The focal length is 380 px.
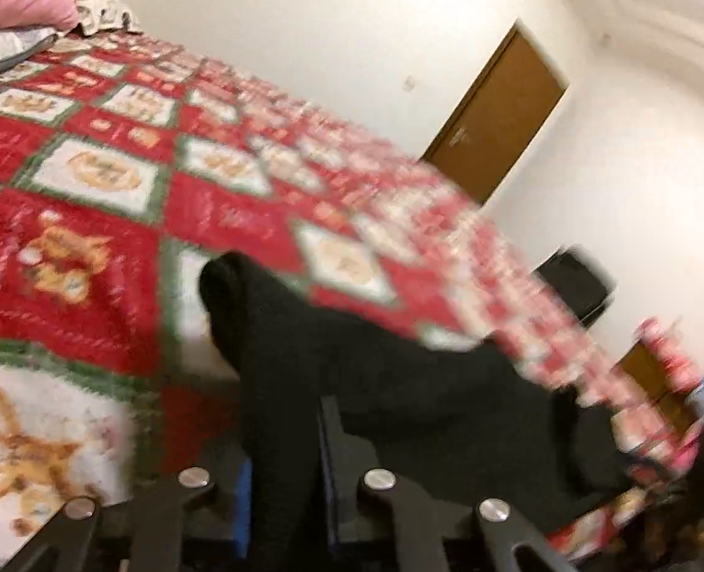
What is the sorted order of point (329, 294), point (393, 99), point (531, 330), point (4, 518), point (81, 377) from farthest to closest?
point (393, 99) > point (531, 330) > point (329, 294) > point (81, 377) > point (4, 518)

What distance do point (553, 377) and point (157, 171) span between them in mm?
537

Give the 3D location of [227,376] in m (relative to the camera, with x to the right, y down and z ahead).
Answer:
(-0.053, 0.039, 0.154)

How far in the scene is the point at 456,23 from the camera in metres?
2.184

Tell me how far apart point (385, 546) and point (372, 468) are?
2.4 centimetres

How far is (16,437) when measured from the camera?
79mm

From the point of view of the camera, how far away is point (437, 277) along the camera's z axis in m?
0.442

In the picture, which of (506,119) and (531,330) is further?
(506,119)

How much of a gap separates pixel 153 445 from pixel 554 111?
3.797m

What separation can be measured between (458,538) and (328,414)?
0.057 metres

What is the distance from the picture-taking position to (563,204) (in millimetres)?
2759

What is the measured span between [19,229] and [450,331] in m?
0.330

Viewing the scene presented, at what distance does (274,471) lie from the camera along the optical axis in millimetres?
102

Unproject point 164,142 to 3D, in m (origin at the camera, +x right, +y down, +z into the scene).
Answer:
(-0.157, -0.128, 0.283)

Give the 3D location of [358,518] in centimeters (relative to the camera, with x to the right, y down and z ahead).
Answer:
(0.3, 4.9, 7.0)

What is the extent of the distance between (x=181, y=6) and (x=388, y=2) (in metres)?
1.287

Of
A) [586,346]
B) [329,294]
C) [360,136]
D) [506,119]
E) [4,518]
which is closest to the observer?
[4,518]

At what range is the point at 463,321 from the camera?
0.380 m

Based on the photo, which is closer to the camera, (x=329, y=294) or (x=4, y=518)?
(x=4, y=518)

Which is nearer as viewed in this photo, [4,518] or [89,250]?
[4,518]

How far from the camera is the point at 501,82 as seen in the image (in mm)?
2561

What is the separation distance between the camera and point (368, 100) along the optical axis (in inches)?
94.83

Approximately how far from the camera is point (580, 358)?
0.628m
